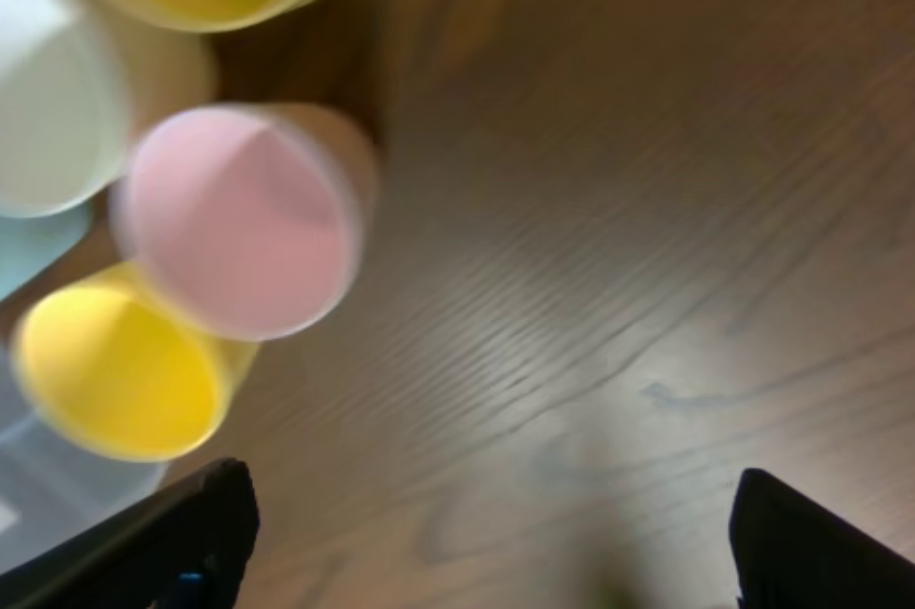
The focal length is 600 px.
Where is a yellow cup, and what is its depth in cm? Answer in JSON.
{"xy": [130, 379], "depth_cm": 22.8}
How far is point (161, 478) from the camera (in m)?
0.347
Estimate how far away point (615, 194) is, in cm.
26.0
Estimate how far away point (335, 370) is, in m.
0.309
